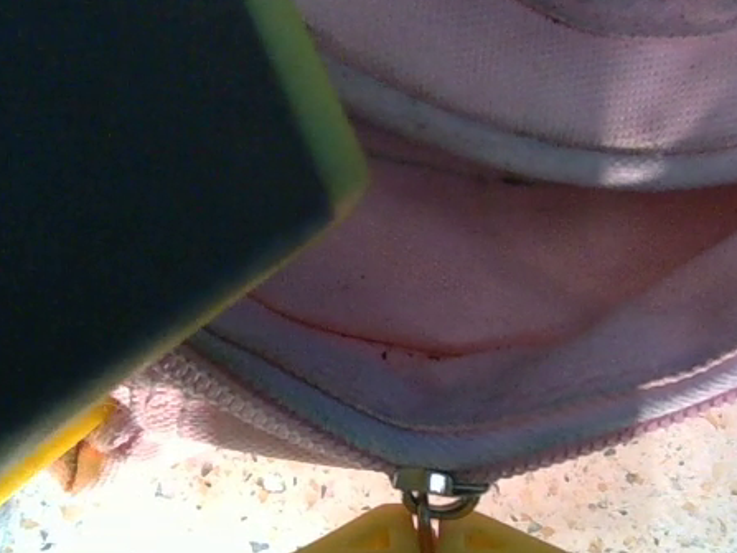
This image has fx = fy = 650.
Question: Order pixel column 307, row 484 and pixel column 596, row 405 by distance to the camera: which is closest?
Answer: Pixel column 596, row 405 is nearer the lens.

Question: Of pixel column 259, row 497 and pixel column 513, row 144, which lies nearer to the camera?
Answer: That's pixel column 513, row 144.

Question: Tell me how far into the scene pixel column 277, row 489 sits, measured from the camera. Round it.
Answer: Estimated at 5 inches.

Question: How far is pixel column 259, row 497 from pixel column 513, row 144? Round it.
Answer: About 4 inches.

